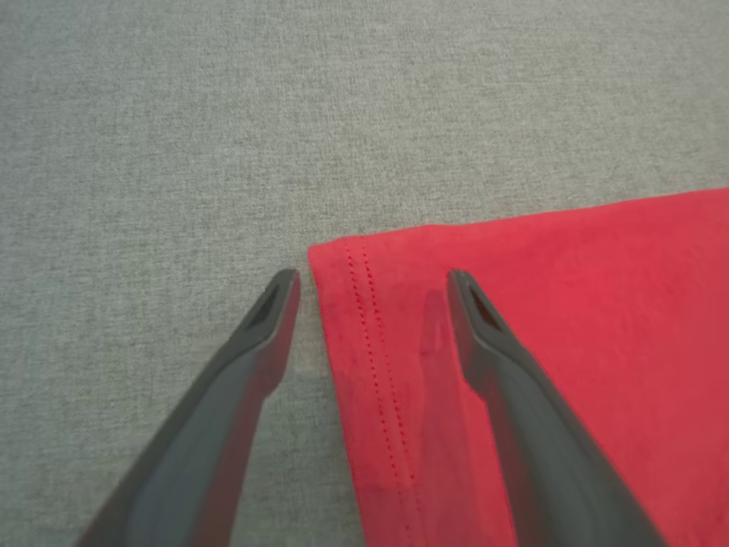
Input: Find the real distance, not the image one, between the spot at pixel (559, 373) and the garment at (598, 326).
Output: roughly 2.3 cm
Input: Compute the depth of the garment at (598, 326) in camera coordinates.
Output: roughly 13.1 cm
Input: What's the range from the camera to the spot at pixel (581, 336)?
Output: roughly 12.9 cm
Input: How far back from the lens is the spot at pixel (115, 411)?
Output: roughly 11.4 cm
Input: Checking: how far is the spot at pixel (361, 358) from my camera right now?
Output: roughly 12.2 cm
